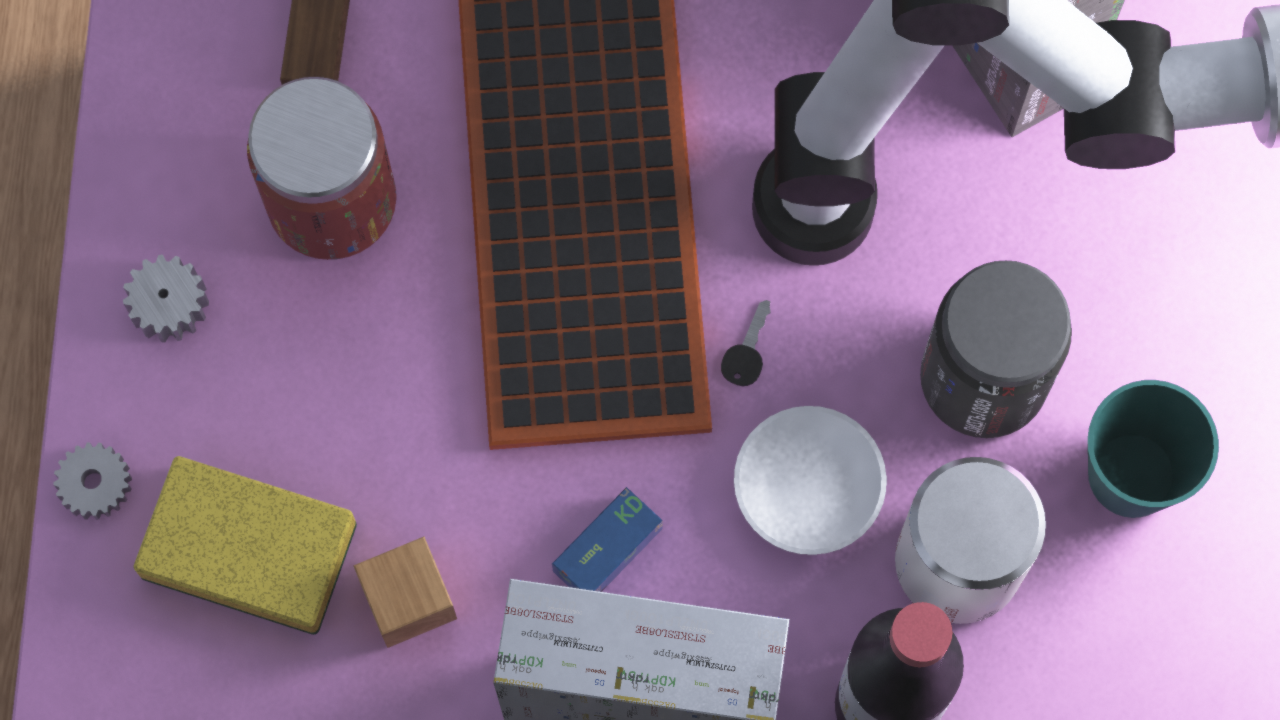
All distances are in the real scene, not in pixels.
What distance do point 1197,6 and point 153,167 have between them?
639 mm

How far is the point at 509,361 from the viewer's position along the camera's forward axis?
179.5cm

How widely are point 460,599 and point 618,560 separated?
0.096 m

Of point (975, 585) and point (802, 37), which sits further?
point (802, 37)

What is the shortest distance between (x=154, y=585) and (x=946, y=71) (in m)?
0.562

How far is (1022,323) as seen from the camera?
1.690 metres

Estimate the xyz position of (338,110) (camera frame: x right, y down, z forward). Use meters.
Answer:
(-0.170, -0.140, 1.732)

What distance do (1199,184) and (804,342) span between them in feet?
0.843

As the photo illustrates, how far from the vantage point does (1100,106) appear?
5.025 feet

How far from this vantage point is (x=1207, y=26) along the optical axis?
1867 millimetres

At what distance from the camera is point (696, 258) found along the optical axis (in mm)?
1816

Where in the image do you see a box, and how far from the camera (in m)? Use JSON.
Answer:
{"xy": [608, 543], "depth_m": 1.758}

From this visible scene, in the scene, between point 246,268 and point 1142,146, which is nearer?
point 1142,146

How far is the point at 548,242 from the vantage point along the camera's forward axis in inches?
71.41

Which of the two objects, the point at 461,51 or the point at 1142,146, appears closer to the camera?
the point at 1142,146

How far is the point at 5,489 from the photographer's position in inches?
106.29

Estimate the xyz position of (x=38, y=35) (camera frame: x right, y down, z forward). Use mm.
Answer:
(-549, -296, 2812)

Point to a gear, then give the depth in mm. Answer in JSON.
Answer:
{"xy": [165, 298], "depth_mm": 1801}

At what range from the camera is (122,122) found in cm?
185.2
